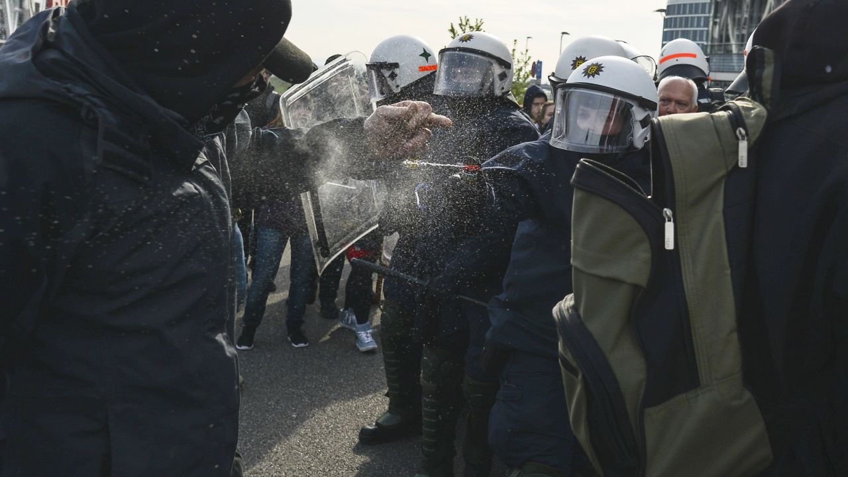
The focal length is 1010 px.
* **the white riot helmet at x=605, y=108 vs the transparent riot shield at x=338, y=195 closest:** the white riot helmet
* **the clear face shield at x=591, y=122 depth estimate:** 3.0 m
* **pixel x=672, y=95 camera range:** 4.1 m
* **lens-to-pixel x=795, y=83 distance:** 2.1 m
